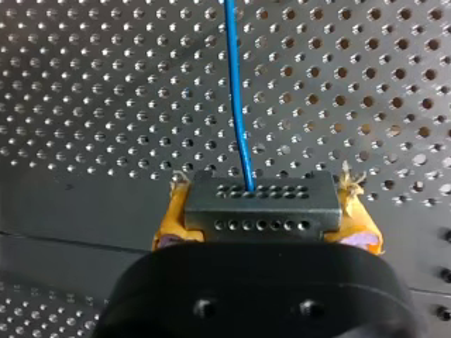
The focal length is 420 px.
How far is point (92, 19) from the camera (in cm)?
34.5
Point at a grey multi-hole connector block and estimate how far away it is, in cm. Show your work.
Location: (289, 211)
Endpoints: (185, 206), (338, 206)
Apparent span = 338 - 185 = 153 px
True span ≈ 4.3 cm
Distance = focal length * true span / apparent span = 420 * 4.3 / 153 = 11.8 cm
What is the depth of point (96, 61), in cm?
35.2
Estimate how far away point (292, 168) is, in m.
0.33
